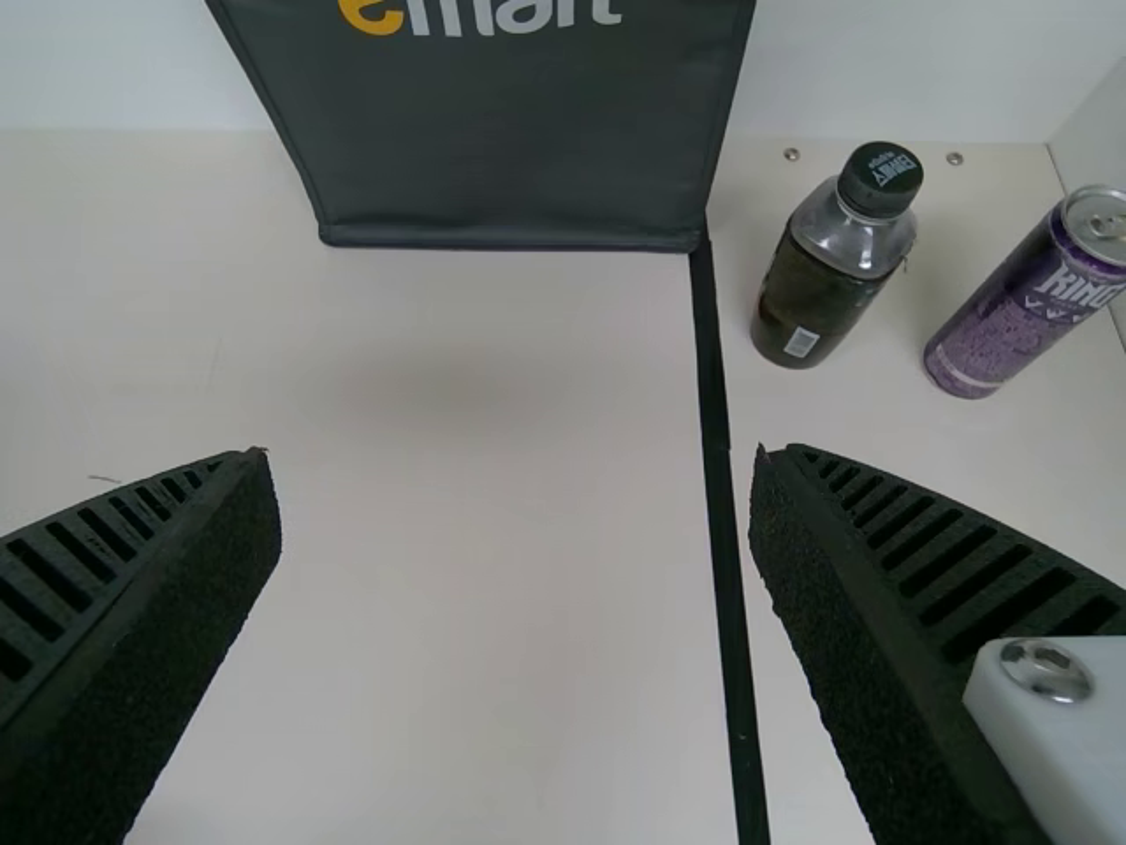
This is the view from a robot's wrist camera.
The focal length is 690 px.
(1) hey which is further back, the black strip or the dark bottle
Solution: the black strip
(2) Tell me if the dark bottle would slide into a 10 centimeters opening without touching the sides.
Solution: yes
(3) So how far away from us is the purple can in this picture (centimetres)?
Solution: roughly 39.6 centimeters
